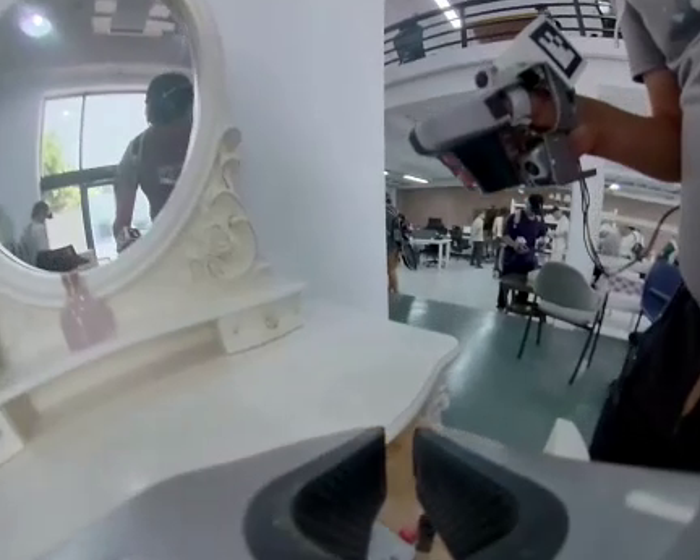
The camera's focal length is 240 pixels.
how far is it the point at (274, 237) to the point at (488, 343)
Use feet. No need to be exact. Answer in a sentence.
It comes to 7 ft.
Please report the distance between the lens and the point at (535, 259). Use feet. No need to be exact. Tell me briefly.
8 ft.
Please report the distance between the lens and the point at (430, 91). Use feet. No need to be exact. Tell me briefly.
Depth: 8 ft.
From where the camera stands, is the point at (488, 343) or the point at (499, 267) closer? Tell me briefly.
The point at (488, 343).
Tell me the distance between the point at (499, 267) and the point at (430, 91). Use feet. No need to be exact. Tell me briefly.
approx 8 ft
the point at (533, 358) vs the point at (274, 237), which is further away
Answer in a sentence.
The point at (533, 358) is the more distant one.
